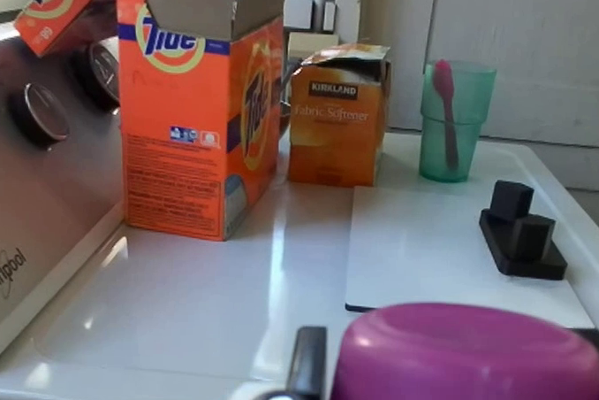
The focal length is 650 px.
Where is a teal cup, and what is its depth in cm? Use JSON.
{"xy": [454, 114], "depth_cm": 80.7}
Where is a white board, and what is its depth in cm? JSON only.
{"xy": [419, 260], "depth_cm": 60.6}
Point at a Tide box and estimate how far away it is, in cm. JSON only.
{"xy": [199, 33], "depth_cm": 53.0}
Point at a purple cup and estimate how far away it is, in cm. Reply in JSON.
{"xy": [470, 387], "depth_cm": 12.2}
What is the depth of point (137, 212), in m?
0.62
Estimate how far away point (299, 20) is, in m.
1.11
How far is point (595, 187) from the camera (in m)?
1.27
